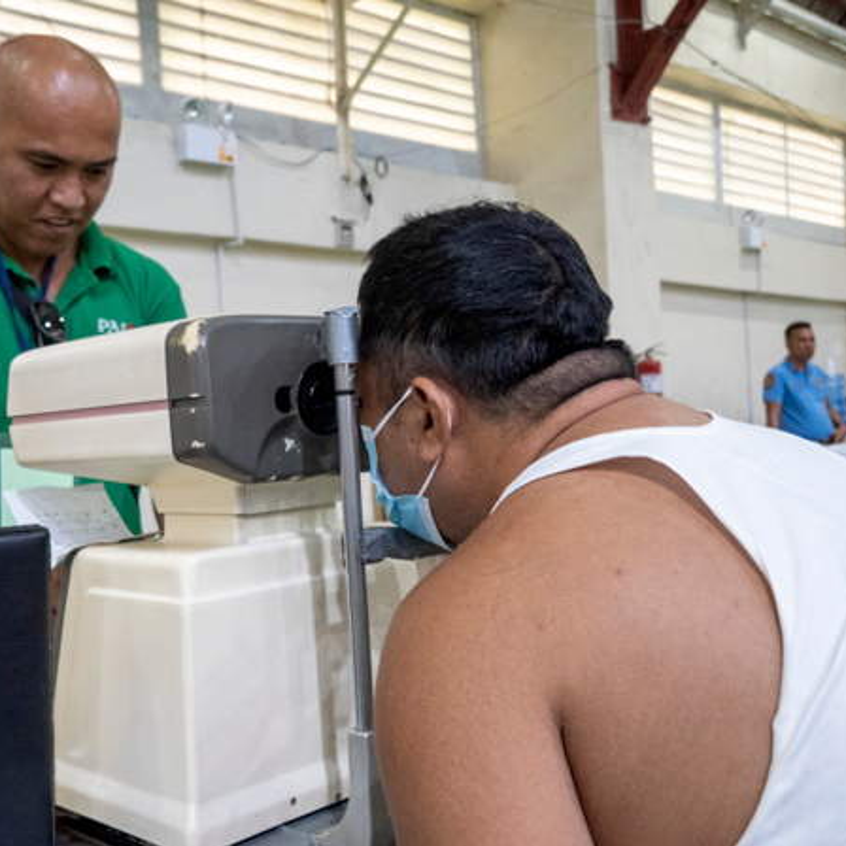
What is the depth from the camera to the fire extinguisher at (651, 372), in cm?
496.5
